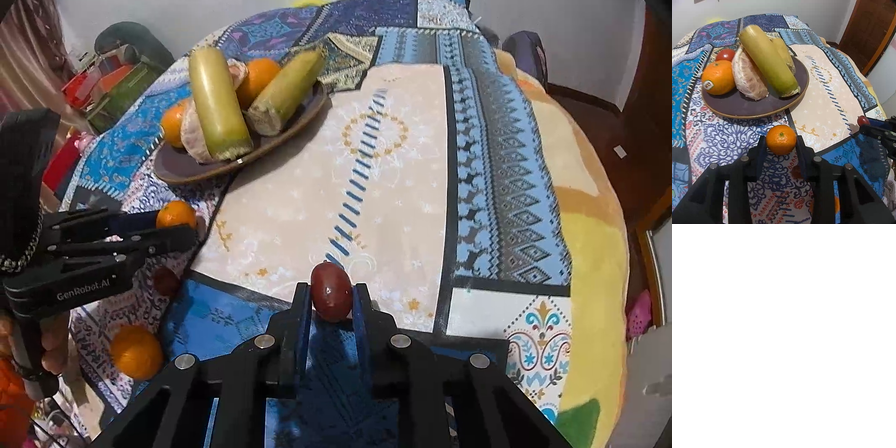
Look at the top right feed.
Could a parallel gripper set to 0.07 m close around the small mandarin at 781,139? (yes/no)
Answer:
yes
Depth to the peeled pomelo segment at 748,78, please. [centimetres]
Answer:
Close to 12.6 cm.
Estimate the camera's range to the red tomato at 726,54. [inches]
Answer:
About 6.1 in from the camera.
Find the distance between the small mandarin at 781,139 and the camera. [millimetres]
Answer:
Depth: 103 mm.
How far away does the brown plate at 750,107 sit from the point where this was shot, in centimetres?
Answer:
It's roughly 13.8 cm from the lens.
